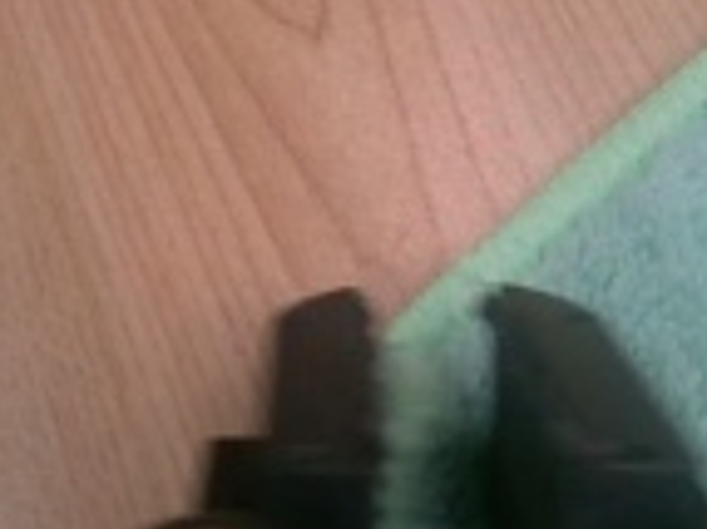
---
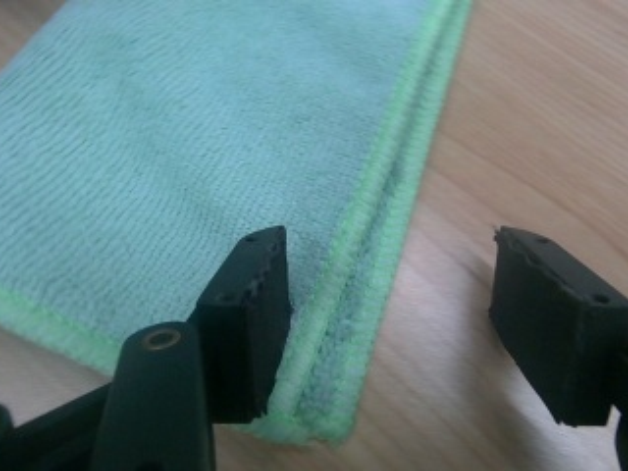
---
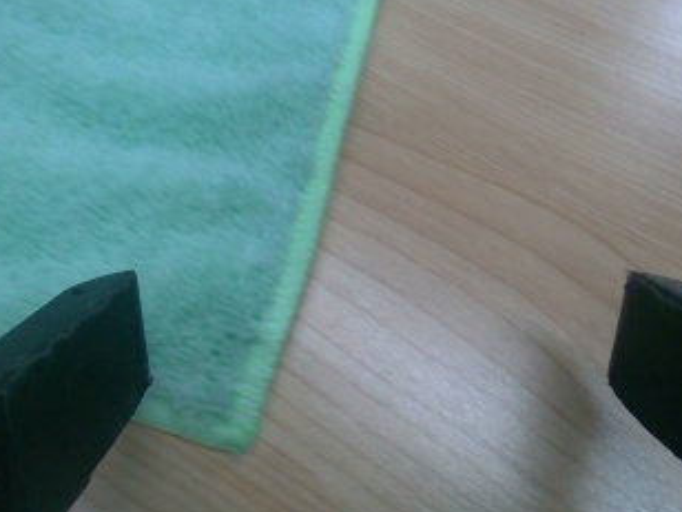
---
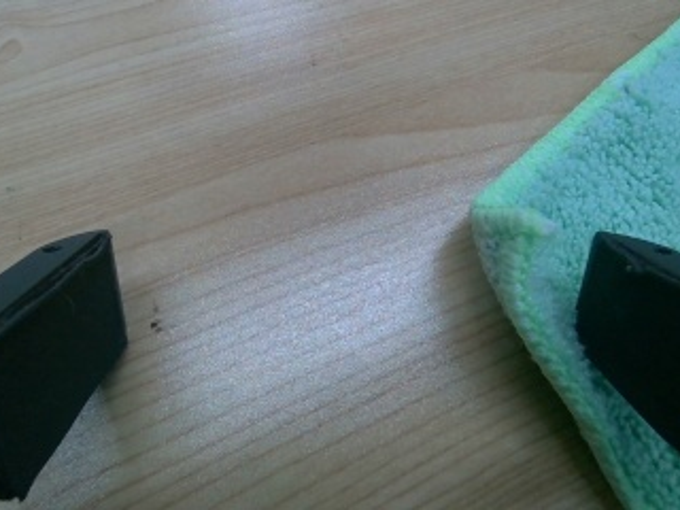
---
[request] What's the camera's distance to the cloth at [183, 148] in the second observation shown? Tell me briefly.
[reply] 117 millimeters or so.
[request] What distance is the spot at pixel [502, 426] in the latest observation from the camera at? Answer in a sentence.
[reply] The camera is 91 millimeters from the spot at pixel [502, 426] in the latest observation.
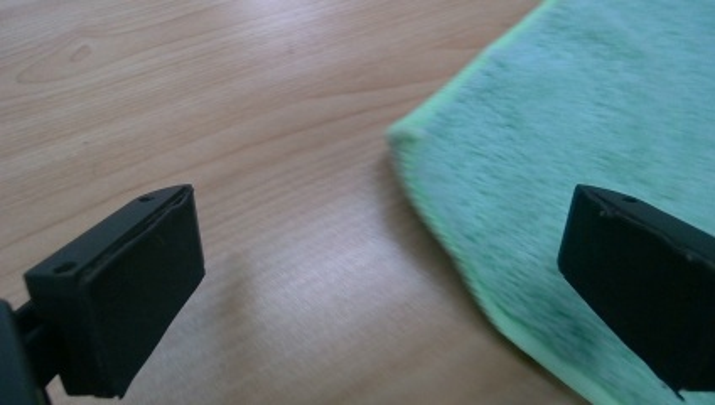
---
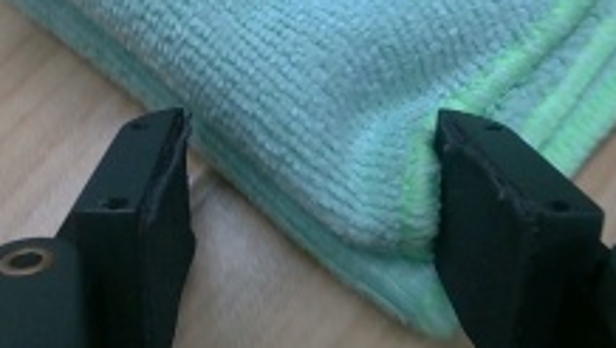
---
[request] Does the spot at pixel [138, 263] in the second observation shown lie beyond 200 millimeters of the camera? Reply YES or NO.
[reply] NO
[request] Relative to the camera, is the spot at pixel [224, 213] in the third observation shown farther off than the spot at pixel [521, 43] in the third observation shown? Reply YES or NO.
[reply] NO
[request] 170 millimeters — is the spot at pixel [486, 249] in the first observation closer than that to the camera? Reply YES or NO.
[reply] YES
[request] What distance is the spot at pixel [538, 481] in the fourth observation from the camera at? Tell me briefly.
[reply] Maybe 88 millimeters.
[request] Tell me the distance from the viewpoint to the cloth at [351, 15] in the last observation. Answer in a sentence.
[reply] The cloth at [351, 15] in the last observation sits about 106 millimeters away.
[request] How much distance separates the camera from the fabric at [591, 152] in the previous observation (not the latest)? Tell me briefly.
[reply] 132 millimeters or so.
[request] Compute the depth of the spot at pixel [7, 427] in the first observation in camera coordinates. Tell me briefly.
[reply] Around 116 millimeters.
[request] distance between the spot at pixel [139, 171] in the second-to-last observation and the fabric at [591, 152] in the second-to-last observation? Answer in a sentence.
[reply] That's roughly 160 millimeters.
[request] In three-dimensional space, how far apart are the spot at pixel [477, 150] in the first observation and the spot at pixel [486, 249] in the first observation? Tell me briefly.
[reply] 13 millimeters or so.
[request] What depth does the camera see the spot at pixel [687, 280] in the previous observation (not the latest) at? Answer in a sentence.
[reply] Its depth is about 60 millimeters.
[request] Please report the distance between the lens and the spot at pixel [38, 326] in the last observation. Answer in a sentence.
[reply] The camera is 59 millimeters from the spot at pixel [38, 326] in the last observation.
